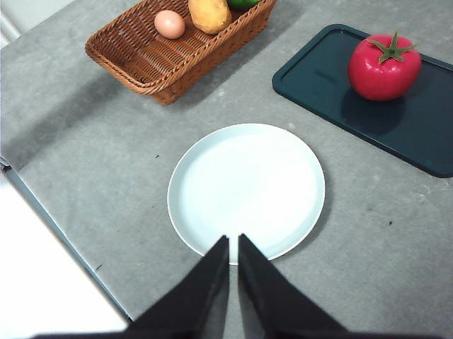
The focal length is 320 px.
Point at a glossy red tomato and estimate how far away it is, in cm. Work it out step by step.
Position in the image: (383, 67)
Opposite edges: (384, 34), (384, 100)
Size in the image = 100 - 34 = 66 px
Physical size ≈ 7.8 cm
Depth = focal length × physical size / size in the image = 320 × 7.8 / 66 = 37.8 cm
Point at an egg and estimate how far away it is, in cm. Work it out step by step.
Position in the image: (170, 25)
Opposite edges: (159, 33), (178, 14)
Size in the image = √((178 - 159)² + (33 - 14)²) = 27 px
Physical size ≈ 4.4 cm
Depth = focal length × physical size / size in the image = 320 × 4.4 / 27 = 52.1 cm
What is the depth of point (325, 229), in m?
0.35
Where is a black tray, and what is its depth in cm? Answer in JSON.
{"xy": [425, 133], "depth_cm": 38.0}
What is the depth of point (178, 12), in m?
0.56
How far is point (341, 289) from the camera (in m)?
0.32
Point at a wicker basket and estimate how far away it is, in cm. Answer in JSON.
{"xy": [141, 64], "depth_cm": 54.0}
